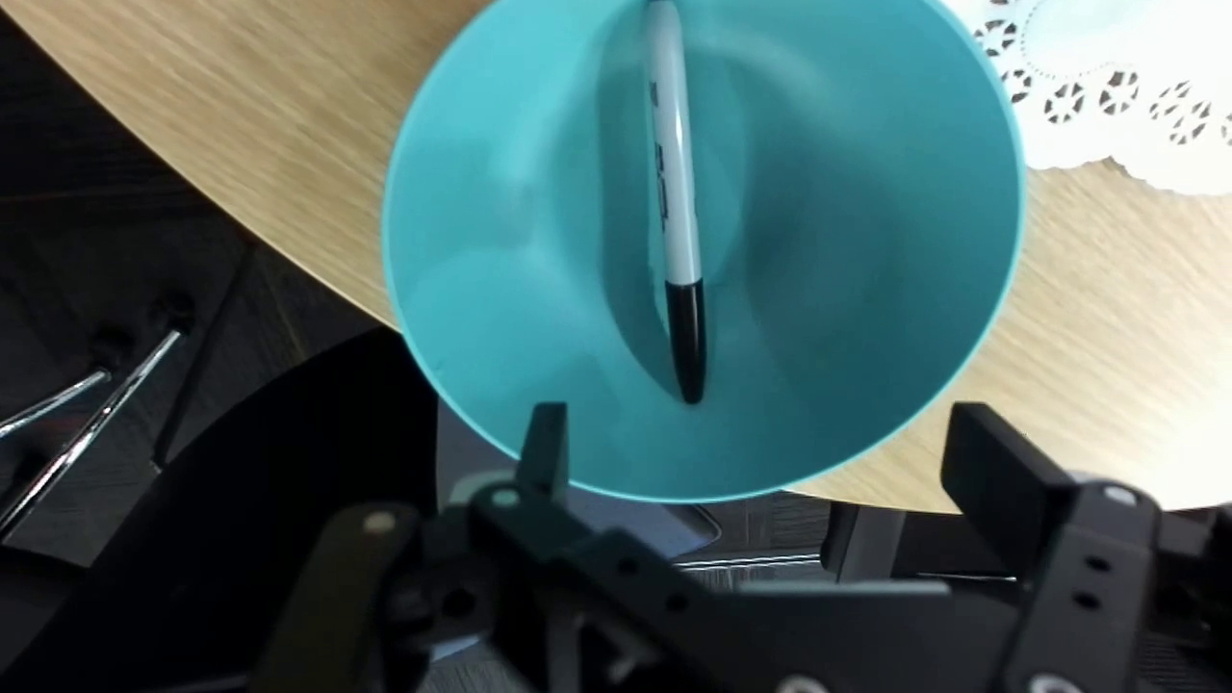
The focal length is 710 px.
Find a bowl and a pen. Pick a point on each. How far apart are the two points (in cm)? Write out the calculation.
Bowl: at (858, 152), depth ≈ 20.2 cm
Pen: at (665, 46), depth ≈ 19.1 cm
Offset across the image ≈ 6.1 cm
Depth offset = 20.2 - 19.1 = 1.1 cm
Distance = sqrt(offset across the image^2 + depth offset^2) = sqrt(6.1^2 + 1.1^2) = 6.2 cm
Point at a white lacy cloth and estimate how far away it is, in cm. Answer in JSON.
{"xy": [1114, 65], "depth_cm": 21.2}
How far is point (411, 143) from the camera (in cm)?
16.2
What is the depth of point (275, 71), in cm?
21.0
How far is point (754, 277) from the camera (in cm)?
23.7
